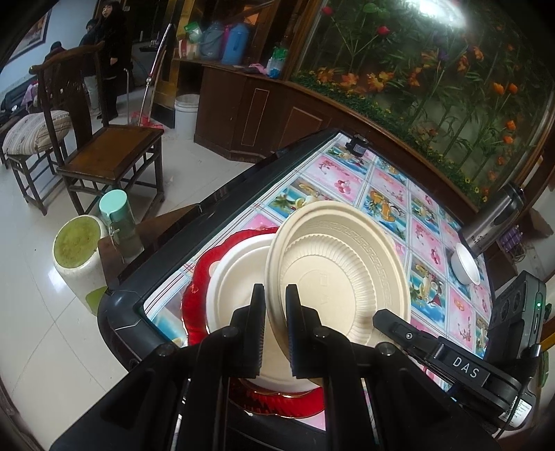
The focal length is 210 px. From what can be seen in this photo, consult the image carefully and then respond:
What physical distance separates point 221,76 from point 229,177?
764 mm

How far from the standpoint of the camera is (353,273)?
0.634 feet

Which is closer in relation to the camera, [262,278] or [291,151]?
[262,278]

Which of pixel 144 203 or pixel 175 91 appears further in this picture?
pixel 175 91

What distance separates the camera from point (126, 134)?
2.480 ft

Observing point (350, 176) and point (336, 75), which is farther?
point (336, 75)

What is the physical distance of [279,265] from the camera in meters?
0.128

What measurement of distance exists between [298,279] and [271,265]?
0.053 meters

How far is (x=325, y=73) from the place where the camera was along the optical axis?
1081mm

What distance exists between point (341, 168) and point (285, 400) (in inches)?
19.67

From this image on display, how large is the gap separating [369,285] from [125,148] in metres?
0.988

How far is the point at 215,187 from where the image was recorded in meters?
1.383

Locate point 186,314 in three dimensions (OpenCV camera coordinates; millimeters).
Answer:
(-74, 67, 160)

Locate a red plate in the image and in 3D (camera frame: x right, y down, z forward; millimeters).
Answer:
(198, 295), at (-67, 52, 172)

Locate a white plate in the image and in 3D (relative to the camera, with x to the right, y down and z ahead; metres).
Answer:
(236,278), at (-0.033, 0.036, 0.175)

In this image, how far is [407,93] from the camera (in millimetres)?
915

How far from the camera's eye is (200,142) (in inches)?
63.77

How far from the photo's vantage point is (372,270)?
0.621 ft

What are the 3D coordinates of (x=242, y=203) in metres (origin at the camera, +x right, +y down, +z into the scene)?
(-0.050, -0.048, 0.325)
